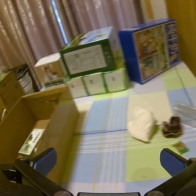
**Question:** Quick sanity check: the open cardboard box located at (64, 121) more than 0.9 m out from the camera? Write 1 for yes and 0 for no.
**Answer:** 0

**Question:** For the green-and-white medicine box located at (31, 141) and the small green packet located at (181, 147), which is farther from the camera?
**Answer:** The green-and-white medicine box, it's more distant.

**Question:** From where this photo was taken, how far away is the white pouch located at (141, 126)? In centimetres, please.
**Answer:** Maybe 41.4 cm.

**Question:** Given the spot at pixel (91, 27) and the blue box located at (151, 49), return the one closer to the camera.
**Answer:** The blue box located at (151, 49), by the look of it.

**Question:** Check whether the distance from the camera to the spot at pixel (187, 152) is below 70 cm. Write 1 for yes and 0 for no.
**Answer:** 1

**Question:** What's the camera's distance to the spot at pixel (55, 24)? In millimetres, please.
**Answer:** Roughly 1493 mm from the viewpoint.

